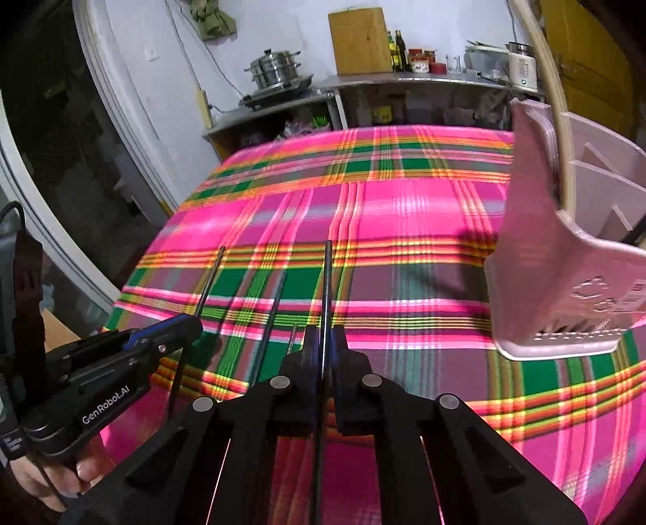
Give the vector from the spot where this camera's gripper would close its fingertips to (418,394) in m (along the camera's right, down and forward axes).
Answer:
(0.061, 0.042, 0.007)

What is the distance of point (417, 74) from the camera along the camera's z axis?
87.4 cm

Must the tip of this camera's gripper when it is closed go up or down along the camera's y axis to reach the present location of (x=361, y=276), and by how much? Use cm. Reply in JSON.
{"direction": "up", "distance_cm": 3.2}

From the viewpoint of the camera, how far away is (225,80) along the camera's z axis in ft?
3.771

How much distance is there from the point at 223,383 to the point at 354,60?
155.8 cm

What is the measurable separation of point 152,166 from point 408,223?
1.268 metres

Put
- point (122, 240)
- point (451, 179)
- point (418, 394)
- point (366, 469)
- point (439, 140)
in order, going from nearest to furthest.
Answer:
point (366, 469), point (418, 394), point (451, 179), point (439, 140), point (122, 240)

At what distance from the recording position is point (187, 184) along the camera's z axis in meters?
1.128

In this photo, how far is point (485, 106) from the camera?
93.2cm

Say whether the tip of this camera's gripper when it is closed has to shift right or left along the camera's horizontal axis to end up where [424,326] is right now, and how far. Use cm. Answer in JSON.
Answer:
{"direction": "right", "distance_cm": 7.2}

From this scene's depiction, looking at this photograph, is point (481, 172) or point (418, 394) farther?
point (481, 172)

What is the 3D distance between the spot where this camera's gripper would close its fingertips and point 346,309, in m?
0.065

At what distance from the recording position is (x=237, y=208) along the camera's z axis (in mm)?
340

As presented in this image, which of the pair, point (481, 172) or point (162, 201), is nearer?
point (481, 172)

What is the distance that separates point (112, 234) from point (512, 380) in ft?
11.285

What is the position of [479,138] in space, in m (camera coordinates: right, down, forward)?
(0.288, -0.243, 0.340)

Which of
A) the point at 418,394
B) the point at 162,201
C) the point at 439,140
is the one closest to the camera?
the point at 418,394

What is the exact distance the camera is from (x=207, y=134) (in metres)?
1.109

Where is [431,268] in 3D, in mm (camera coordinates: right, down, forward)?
(91, -3, 194)

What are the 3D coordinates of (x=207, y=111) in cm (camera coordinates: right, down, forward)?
(-62.4, -87.5, 104.6)

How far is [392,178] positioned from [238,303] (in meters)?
0.233

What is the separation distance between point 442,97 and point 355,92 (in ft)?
1.634

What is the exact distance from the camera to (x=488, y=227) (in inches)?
8.01

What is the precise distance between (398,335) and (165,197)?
1400 millimetres

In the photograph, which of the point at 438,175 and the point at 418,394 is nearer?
the point at 418,394

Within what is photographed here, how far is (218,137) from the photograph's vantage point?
1189 millimetres

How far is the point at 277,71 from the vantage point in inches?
37.20
